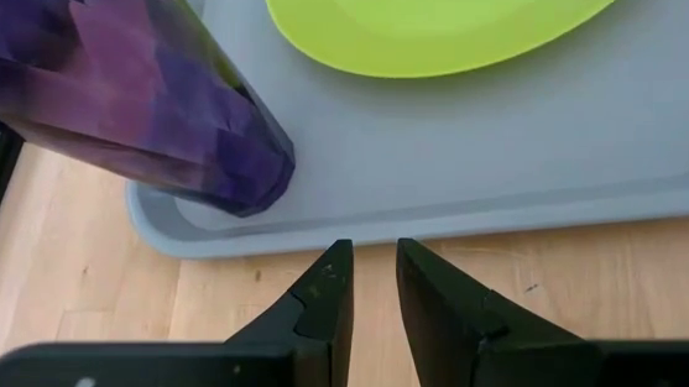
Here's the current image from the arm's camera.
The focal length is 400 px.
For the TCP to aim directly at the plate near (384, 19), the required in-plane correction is 17 mm to the right and 70 mm up.
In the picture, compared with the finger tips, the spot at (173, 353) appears lower.
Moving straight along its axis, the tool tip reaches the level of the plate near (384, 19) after 172 mm.
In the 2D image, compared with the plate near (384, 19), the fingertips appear lower.
